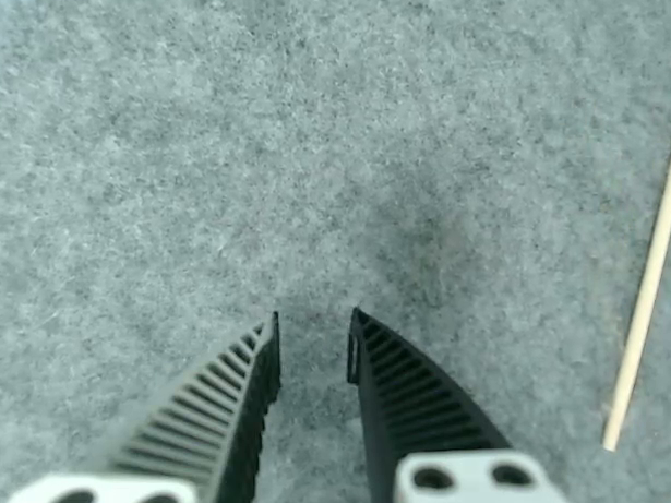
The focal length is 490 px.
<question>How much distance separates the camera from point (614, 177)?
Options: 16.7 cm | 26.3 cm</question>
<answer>16.7 cm</answer>
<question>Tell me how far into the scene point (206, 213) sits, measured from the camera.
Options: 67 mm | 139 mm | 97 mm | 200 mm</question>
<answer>139 mm</answer>
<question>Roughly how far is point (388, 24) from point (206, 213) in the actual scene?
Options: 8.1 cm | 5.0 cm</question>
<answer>8.1 cm</answer>
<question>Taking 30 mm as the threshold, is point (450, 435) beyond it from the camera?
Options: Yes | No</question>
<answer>Yes</answer>
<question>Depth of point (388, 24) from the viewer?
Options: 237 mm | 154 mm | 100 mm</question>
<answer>154 mm</answer>
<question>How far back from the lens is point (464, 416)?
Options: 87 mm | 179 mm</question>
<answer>87 mm</answer>
